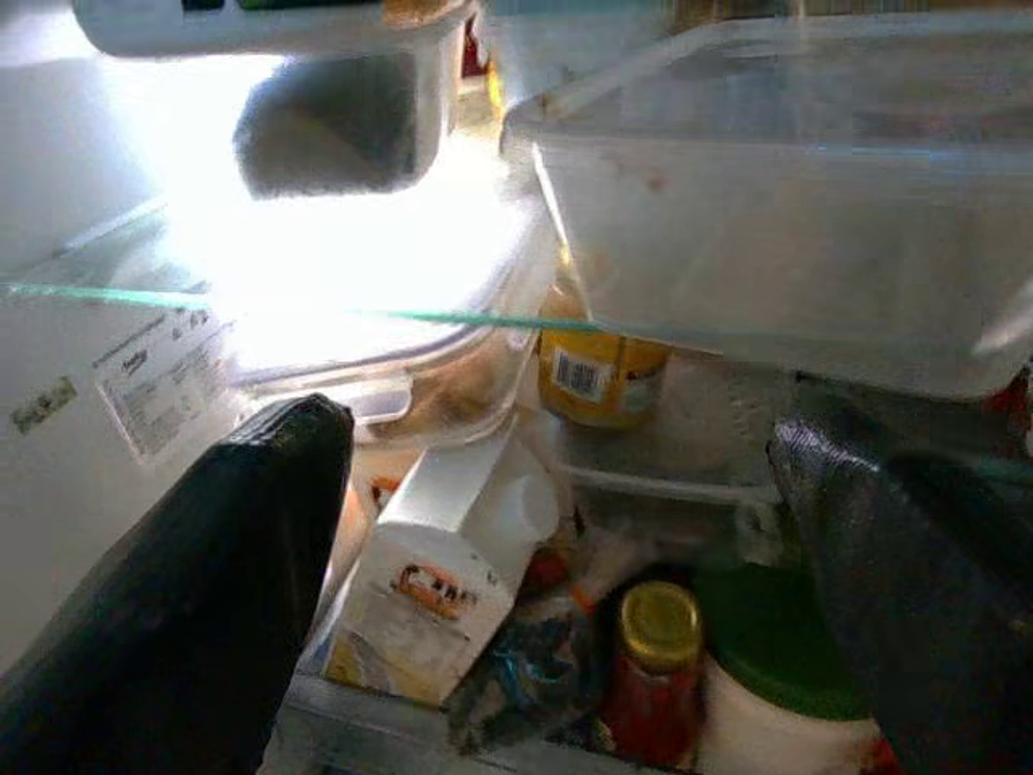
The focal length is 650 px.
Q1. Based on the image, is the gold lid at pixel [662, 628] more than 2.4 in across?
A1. No

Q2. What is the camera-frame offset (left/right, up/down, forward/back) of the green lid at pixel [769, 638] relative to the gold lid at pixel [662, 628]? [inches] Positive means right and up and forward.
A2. +1.8, -0.2, +0.1

